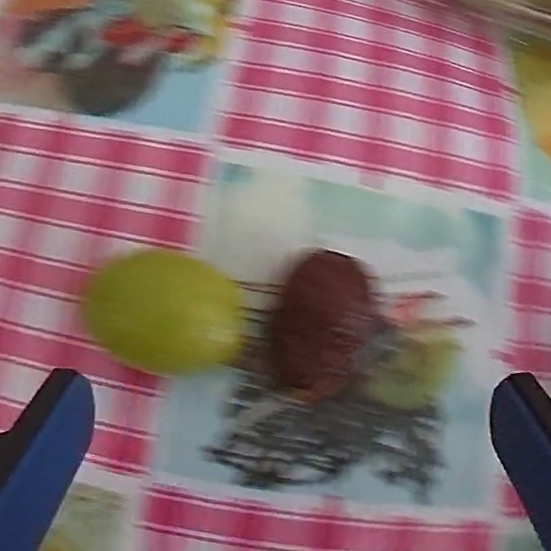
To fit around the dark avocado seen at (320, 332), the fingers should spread 33 millimeters.
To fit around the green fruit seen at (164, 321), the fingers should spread 51 millimeters.
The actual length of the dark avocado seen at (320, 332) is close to 47 millimeters.
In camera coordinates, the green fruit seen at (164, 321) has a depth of 162 millimeters.
